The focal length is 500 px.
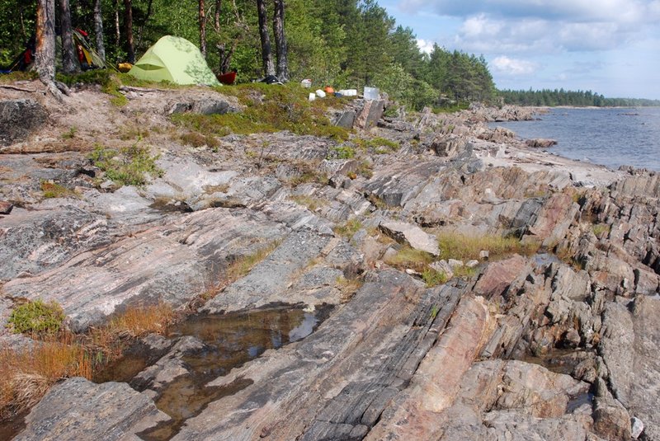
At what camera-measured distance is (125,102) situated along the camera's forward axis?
22.5m

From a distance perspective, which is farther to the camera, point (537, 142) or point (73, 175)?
point (537, 142)

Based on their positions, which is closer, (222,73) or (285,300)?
(285,300)

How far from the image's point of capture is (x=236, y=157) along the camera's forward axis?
20891mm

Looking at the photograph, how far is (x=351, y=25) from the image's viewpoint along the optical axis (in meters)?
69.5

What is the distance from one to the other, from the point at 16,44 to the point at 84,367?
32.6 meters

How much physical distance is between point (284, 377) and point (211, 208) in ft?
27.0

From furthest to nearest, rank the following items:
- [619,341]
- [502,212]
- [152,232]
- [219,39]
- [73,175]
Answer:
[219,39]
[502,212]
[73,175]
[152,232]
[619,341]

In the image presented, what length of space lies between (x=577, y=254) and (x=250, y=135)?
1473 centimetres

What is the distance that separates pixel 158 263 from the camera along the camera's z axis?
12.3m

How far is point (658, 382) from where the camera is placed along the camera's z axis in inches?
377

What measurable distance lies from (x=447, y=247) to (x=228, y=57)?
25.3 m

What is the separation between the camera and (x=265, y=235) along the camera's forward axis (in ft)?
47.7

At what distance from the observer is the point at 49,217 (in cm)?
1255

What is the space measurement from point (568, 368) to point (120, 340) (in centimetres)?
917

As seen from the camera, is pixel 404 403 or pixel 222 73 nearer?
pixel 404 403

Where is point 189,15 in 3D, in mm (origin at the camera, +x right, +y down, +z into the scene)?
(-10604, -15486, 37688)

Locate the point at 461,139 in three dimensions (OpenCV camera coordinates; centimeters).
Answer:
(728, -448, 2767)

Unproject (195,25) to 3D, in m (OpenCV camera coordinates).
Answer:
(-10.35, -15.00, 38.34)

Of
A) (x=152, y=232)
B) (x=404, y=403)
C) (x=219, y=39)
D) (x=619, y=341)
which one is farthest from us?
(x=219, y=39)

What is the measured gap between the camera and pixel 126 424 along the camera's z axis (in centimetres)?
727

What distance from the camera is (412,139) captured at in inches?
1096

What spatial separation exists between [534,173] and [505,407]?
18.7 meters
